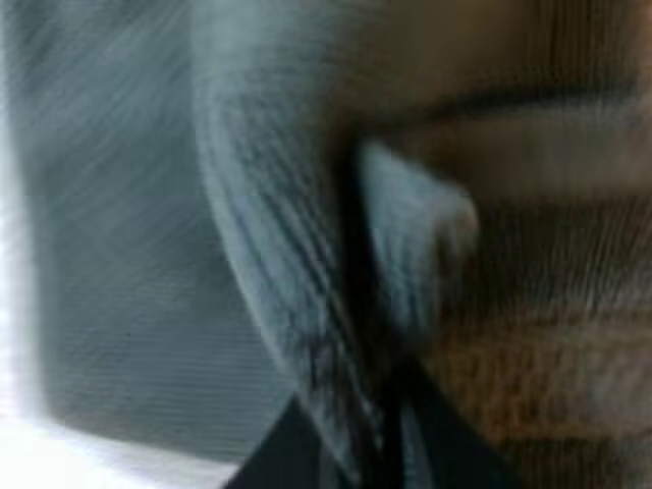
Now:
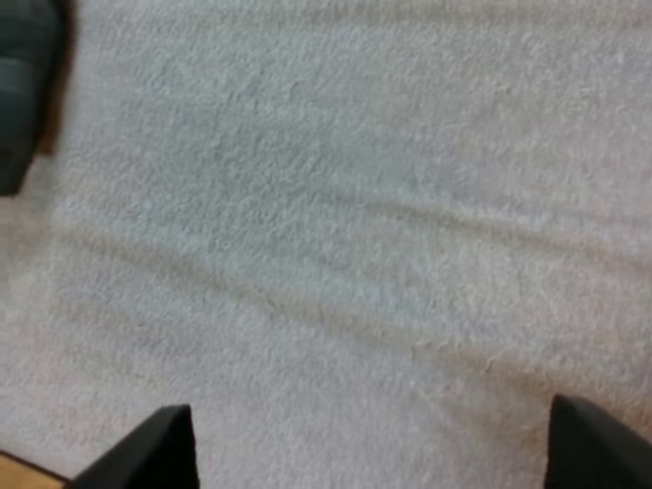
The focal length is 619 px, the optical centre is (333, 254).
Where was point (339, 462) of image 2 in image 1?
out of view
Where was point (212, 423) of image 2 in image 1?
out of view
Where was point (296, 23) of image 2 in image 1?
out of view
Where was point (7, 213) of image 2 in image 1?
out of view
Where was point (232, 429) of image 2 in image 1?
out of view
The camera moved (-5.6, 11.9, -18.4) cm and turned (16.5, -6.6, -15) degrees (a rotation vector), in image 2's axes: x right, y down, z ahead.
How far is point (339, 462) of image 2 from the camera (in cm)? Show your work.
In image 1: out of view, so can't triangulate
Depth ≈ 31.1 cm
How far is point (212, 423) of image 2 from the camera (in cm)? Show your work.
In image 1: out of view, so can't triangulate
Depth ≈ 33.4 cm
